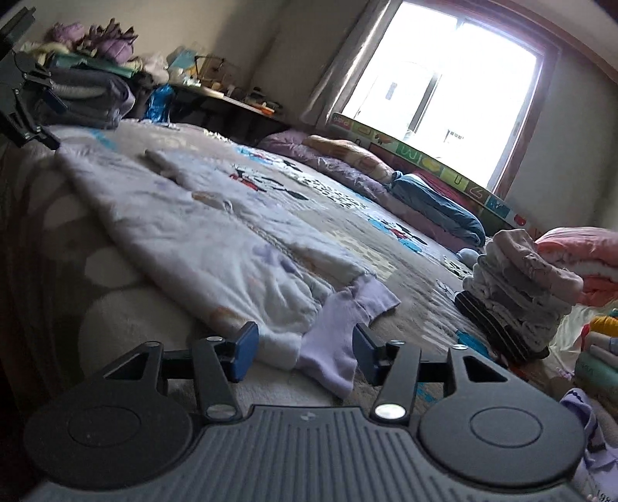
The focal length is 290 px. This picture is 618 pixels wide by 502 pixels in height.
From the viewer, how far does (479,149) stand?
1.556 metres

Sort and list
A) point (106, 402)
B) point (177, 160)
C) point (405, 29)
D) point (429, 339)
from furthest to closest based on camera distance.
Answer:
point (405, 29) > point (177, 160) > point (429, 339) > point (106, 402)

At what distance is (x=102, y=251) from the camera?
0.647ft

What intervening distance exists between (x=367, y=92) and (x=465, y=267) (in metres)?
1.456

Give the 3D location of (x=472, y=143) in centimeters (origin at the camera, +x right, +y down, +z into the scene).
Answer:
(110.1, -78.2, 156.7)

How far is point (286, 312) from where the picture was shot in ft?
0.669

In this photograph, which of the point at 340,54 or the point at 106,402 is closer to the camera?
the point at 106,402

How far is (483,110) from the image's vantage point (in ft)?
4.846

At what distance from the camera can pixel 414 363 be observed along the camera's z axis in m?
0.079

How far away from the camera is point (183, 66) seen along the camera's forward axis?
1437mm

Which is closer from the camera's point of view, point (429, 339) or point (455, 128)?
point (429, 339)

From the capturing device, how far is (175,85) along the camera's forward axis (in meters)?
1.284

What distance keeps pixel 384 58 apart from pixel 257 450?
2.256 m

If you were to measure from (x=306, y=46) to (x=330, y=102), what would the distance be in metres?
0.588

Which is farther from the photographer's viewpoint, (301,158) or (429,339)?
(301,158)

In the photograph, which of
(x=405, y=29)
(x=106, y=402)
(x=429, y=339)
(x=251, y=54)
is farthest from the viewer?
(x=251, y=54)

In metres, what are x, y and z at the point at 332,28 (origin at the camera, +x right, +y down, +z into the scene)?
(0.196, -1.733, 1.624)

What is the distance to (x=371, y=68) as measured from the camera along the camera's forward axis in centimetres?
168.6

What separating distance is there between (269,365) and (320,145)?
155.9 cm

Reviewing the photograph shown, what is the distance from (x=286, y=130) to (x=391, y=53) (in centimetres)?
98.5

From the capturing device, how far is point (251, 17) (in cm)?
162.7

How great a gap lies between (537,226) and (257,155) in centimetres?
167.1

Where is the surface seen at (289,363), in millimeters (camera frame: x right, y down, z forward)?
(-11, 66, 177)
